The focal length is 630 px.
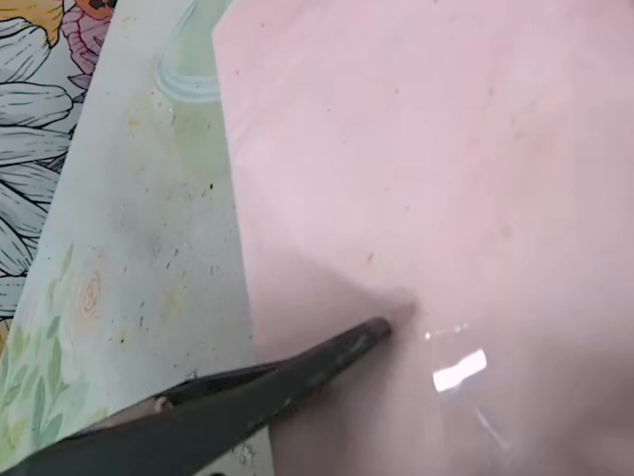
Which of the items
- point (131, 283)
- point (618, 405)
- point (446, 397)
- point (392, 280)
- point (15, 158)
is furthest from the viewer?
point (15, 158)

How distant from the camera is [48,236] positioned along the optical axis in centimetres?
64.6

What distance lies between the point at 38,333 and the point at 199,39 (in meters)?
0.295

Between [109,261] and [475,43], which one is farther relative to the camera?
[109,261]

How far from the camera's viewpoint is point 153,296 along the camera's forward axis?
43.3 cm

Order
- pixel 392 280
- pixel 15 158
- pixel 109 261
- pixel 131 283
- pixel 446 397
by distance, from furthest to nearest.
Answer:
pixel 15 158 → pixel 109 261 → pixel 131 283 → pixel 392 280 → pixel 446 397

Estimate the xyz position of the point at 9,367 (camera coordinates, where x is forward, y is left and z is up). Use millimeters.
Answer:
(641, 285, -109)

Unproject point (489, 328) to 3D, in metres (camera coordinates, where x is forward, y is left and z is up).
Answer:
(0.123, -0.034, -0.016)

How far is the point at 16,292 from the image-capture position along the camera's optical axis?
72.8cm

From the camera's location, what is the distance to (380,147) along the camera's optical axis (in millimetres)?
167

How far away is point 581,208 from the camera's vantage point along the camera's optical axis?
10.9 cm

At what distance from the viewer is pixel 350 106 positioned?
0.179m

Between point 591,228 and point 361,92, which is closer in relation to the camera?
point 591,228

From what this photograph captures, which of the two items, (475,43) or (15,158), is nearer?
(475,43)

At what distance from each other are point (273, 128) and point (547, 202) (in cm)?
11.0

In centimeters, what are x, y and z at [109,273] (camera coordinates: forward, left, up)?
(50.2, 15.5, -2.2)

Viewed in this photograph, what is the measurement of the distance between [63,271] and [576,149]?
1.791 feet

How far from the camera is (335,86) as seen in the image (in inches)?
7.27

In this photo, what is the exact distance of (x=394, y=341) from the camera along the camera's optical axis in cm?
14.6

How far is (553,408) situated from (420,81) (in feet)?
0.274

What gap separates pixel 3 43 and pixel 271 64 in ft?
1.821

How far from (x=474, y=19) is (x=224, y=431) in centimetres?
10.3

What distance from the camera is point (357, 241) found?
0.167 m
